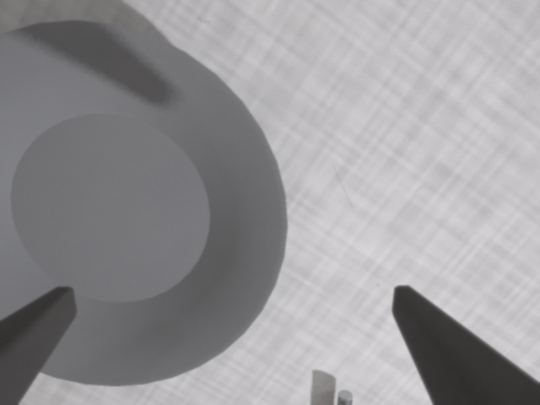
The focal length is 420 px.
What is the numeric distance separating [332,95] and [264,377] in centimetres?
15.1

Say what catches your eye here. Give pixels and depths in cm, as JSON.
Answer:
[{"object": "plate", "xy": [132, 201], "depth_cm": 19.8}]

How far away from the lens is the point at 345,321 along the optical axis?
8.70 inches

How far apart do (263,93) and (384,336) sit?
0.139 meters

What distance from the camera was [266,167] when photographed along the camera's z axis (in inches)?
7.02

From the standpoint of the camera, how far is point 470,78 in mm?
189

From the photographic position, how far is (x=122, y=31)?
0.162 meters

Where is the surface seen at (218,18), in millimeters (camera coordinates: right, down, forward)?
(-22, -78, 181)

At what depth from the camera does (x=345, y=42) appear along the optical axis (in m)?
0.184

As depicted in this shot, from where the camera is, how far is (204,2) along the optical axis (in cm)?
17.9

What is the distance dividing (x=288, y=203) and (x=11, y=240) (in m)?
0.132

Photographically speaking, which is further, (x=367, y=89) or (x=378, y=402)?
(x=378, y=402)

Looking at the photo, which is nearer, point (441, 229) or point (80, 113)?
point (80, 113)

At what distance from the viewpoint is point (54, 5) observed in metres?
0.179

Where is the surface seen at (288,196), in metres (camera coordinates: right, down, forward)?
(0.009, -0.003, 0.202)

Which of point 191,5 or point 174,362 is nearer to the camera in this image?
point 191,5

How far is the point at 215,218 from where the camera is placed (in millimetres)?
199

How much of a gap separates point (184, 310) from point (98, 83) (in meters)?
0.111
